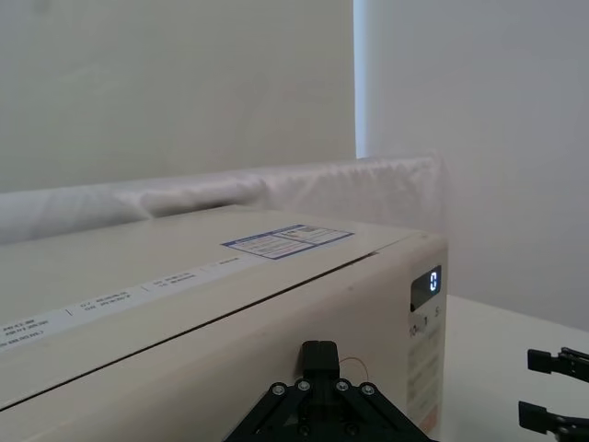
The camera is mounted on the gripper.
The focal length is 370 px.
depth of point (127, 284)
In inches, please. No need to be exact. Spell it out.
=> eight inches
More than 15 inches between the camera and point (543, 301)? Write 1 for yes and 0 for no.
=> 1
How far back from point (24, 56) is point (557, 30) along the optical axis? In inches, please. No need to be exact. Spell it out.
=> nine inches
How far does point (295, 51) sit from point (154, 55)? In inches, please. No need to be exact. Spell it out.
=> thirteen inches
